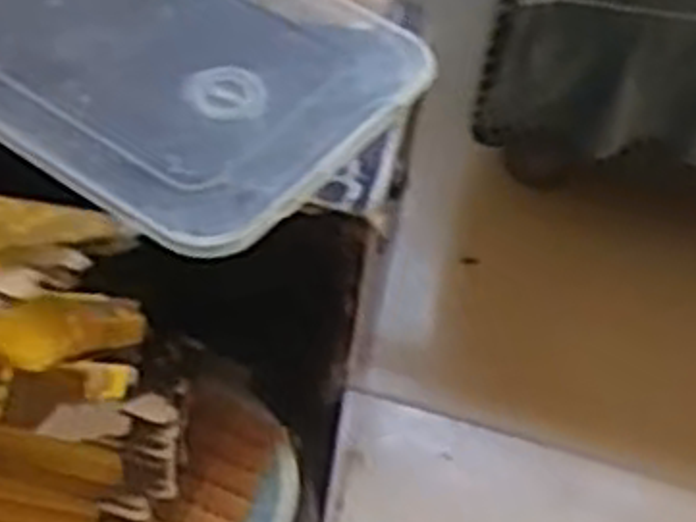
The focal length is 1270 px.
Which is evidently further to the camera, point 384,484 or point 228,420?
point 384,484

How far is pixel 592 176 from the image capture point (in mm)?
1262

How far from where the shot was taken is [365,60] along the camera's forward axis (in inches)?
29.79

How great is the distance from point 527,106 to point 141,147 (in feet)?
1.975

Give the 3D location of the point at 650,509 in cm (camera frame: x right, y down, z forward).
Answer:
(26.8, 22.1, 117.7)

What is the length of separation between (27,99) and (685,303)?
0.770 metres

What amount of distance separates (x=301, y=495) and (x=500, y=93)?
547 mm

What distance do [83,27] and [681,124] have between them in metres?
0.592

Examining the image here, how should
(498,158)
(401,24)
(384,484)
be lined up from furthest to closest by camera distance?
(498,158) > (384,484) > (401,24)

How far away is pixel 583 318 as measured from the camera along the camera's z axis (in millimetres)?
1322

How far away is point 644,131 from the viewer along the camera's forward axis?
117.0 centimetres

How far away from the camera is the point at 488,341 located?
4.492 ft

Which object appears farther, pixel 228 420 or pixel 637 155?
pixel 637 155

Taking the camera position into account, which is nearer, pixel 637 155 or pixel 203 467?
pixel 203 467

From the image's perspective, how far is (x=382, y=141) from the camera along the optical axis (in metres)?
0.710

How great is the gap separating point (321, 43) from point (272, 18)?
0.128 ft

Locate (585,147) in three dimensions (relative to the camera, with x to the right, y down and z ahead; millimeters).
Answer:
(224, -109, 1228)

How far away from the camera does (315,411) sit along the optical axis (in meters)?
0.801

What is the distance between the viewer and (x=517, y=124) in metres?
1.249

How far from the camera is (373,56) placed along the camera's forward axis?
76.0 cm

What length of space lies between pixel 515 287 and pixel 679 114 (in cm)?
28.1

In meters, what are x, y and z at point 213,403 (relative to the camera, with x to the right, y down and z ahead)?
(-0.084, 0.089, 0.794)

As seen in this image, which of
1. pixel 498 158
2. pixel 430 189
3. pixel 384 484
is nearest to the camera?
pixel 384 484
